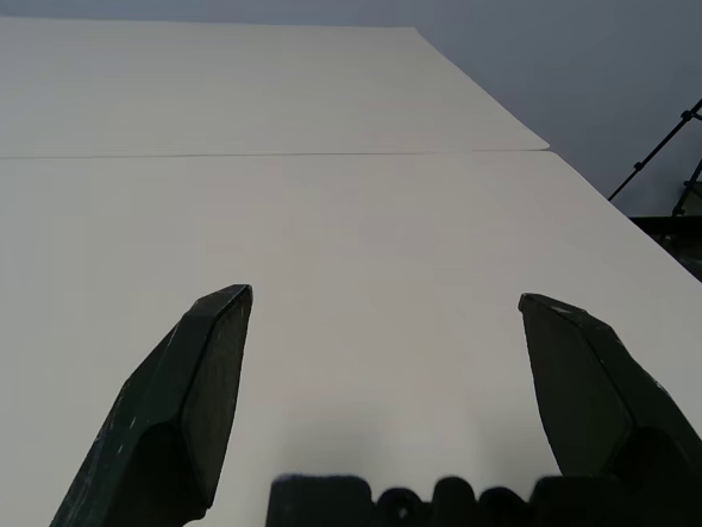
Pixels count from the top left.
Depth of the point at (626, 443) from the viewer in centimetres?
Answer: 7.5 cm
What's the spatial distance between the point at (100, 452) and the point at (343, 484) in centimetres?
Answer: 3.3 cm
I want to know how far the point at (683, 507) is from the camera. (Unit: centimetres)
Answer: 6.6 cm
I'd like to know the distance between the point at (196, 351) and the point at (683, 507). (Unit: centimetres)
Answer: 7.9 cm
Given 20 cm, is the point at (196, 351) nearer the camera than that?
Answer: yes
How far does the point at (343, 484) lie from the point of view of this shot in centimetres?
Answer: 6.1 cm
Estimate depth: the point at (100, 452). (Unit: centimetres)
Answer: 6.2 cm
